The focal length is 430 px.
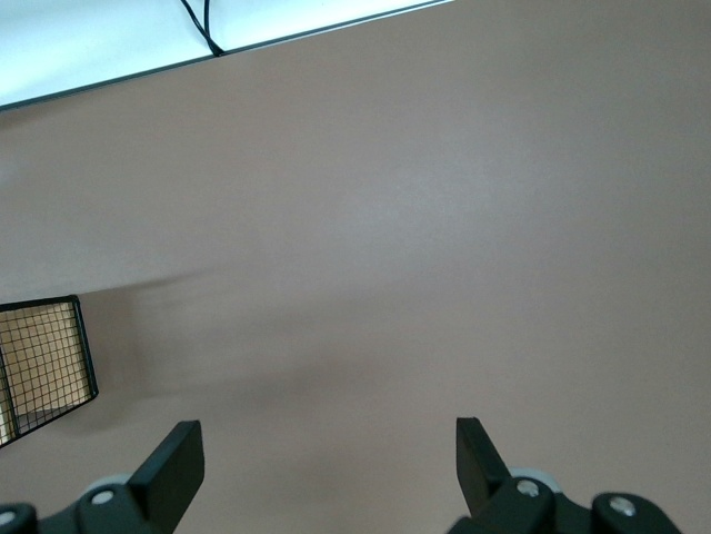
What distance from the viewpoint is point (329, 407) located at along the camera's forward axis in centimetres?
63.6

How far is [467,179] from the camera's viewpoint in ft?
1.99

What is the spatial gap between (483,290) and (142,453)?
569mm

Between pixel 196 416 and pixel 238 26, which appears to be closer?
pixel 238 26

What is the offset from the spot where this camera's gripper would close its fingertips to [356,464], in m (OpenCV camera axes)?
(0.007, 0.232, 0.476)

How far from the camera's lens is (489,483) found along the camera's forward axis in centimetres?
11.2

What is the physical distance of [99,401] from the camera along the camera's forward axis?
64.9cm

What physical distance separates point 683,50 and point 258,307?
69.0cm

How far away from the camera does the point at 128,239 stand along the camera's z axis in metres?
0.63

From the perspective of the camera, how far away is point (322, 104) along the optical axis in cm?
60.7

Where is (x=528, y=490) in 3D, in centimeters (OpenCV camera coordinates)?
(4.1, 5.3, 10.2)

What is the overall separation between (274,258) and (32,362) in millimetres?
344

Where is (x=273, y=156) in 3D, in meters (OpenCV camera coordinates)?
(-0.121, -0.161, 0.614)

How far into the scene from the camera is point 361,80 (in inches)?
23.71

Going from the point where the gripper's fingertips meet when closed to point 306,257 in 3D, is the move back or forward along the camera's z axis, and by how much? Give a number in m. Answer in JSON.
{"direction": "forward", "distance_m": 0.458}

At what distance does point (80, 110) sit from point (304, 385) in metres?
0.52

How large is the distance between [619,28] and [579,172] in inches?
7.92

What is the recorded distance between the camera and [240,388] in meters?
0.64

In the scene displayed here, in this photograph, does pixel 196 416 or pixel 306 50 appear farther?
pixel 196 416

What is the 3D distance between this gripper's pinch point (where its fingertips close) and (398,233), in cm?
46.9

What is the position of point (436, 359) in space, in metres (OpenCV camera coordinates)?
(0.113, 0.132, 0.625)

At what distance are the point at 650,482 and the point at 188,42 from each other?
91.6cm

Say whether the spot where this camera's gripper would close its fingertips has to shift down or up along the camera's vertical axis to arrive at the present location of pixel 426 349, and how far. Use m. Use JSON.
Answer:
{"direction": "down", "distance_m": 0.058}

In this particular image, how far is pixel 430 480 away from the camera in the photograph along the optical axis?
63.7 centimetres
